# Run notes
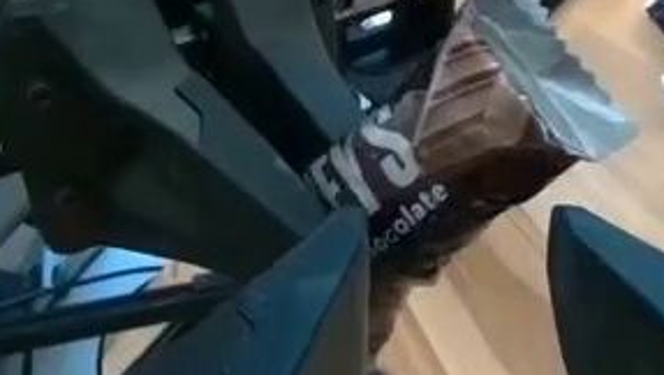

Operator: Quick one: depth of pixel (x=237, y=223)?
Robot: approximately 13.0 centimetres
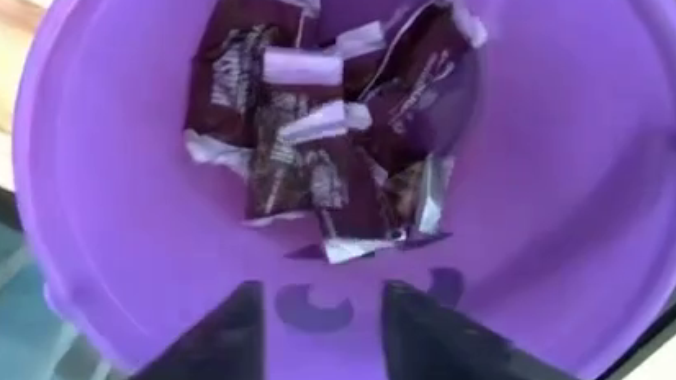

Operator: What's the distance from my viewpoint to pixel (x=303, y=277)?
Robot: approximately 20.0 centimetres
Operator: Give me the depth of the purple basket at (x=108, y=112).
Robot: approximately 13.7 centimetres
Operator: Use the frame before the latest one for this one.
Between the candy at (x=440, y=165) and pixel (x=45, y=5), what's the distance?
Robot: approximately 7.9 centimetres
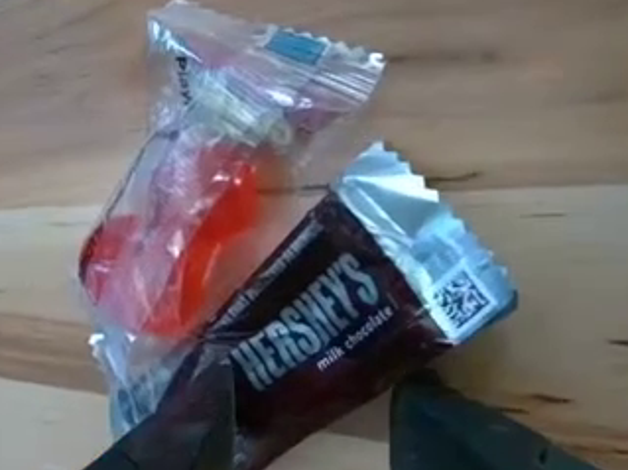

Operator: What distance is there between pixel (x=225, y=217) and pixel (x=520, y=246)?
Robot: approximately 4.1 centimetres
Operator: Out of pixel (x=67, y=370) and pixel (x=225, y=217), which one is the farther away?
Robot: pixel (x=67, y=370)
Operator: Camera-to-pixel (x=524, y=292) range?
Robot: approximately 8.1 centimetres
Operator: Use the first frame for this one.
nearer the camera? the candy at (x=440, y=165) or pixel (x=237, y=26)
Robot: the candy at (x=440, y=165)
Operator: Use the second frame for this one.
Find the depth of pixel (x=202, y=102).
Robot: approximately 18.8 centimetres
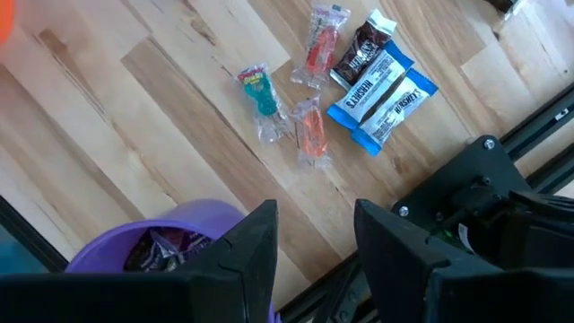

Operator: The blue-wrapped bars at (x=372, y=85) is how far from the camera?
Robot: approximately 27.7 centimetres
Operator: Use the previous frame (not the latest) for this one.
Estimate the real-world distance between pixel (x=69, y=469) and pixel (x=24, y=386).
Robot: approximately 1.9 centimetres
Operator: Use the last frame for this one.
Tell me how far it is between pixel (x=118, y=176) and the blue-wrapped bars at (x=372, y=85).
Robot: approximately 26.9 centimetres
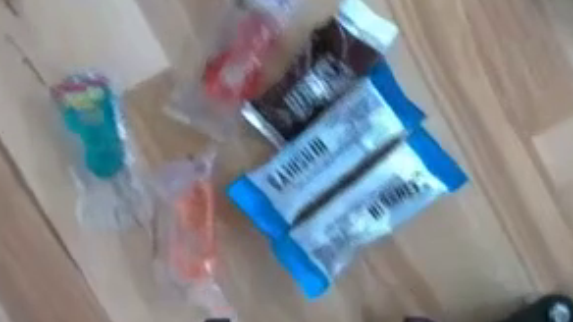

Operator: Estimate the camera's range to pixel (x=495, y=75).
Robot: approximately 31.0 centimetres
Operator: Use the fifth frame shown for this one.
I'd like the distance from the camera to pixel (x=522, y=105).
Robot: approximately 31.0 centimetres
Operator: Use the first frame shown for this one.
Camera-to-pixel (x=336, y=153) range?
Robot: approximately 12.0 centimetres
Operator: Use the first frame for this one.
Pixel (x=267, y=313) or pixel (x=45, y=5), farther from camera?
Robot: pixel (x=45, y=5)
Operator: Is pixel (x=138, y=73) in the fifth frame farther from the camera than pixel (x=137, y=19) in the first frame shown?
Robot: yes
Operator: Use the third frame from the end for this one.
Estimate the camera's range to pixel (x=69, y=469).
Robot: approximately 12.4 centimetres
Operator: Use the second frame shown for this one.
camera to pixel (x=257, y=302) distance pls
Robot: approximately 9.2 centimetres
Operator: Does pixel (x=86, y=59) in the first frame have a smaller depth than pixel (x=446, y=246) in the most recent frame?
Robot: yes
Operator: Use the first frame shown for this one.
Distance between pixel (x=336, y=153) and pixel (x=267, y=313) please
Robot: approximately 5.0 centimetres
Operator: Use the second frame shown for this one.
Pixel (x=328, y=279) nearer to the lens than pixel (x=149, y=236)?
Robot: no
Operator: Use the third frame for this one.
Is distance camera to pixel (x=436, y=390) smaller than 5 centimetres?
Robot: no
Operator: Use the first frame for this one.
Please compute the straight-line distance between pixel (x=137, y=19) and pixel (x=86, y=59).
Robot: approximately 1.3 centimetres
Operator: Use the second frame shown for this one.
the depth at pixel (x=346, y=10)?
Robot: approximately 20.1 centimetres
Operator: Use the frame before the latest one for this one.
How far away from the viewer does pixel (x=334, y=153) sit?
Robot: approximately 30.2 centimetres
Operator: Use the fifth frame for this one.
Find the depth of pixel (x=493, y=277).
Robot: approximately 31.1 centimetres
